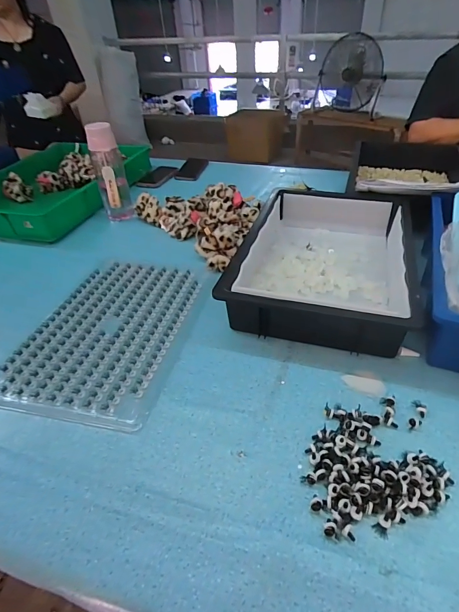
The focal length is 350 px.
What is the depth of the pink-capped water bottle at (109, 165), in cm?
91.7
